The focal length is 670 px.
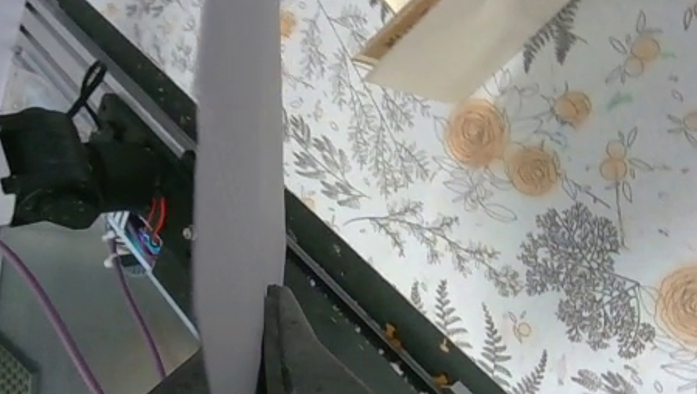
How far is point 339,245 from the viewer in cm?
48.0

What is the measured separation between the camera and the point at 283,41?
0.50m

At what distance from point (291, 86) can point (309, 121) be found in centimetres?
3.2

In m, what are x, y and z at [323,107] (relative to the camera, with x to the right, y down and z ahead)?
(-0.019, -0.063, 0.478)

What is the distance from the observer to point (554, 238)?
383 millimetres

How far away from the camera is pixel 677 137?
1.128 ft

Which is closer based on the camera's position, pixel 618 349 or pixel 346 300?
pixel 618 349

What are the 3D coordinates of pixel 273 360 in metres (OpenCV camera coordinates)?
(-0.011, 0.024, 0.096)

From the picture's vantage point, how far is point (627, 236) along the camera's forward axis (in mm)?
360

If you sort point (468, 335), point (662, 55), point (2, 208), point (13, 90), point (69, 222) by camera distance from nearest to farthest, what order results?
point (662, 55) < point (468, 335) < point (2, 208) < point (69, 222) < point (13, 90)

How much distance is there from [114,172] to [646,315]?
40.5 cm

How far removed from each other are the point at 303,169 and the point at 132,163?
0.17 m

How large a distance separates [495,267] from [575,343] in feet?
0.19

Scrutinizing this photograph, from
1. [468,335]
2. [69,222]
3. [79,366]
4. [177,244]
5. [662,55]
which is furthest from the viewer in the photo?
[79,366]

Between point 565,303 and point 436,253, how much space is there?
8.2 cm

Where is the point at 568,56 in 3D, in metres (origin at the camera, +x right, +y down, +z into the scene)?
(0.115, -0.074, 0.373)

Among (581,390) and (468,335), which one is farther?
(468,335)

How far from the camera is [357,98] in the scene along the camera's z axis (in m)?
0.46

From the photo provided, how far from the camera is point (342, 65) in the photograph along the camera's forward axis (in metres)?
0.47

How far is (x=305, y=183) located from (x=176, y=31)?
198 millimetres

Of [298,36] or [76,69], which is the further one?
[76,69]

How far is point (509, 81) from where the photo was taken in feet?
1.29

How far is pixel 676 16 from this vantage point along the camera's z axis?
341mm
